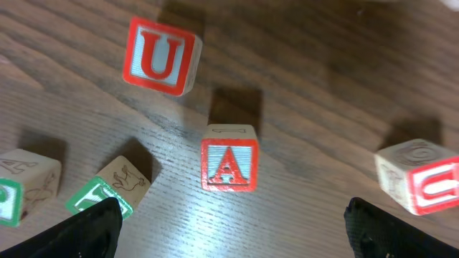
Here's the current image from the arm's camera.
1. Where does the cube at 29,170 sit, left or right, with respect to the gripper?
left
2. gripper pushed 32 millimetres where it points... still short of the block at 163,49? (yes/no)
Yes
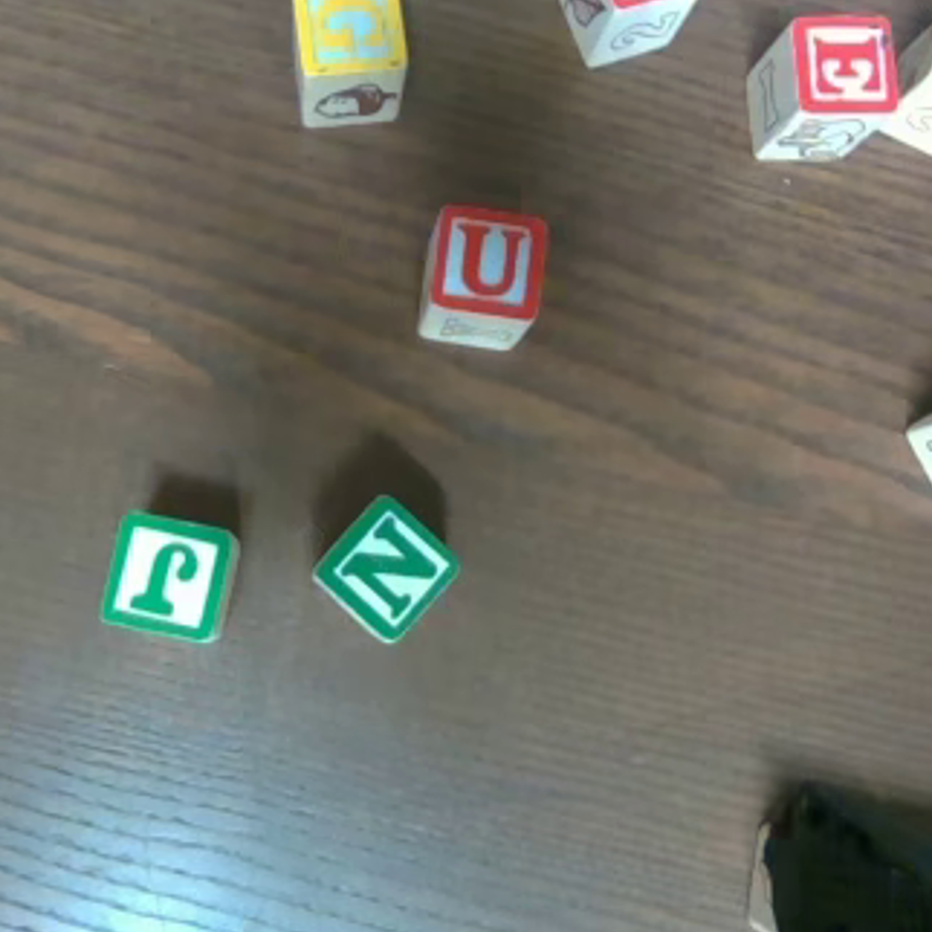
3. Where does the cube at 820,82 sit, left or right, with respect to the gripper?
right
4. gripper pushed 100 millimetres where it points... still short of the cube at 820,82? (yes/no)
Yes
